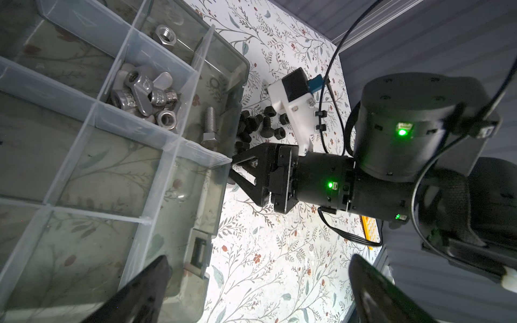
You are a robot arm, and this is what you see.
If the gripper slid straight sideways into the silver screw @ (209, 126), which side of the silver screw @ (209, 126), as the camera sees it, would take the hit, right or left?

right

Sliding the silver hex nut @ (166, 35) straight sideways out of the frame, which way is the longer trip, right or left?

right

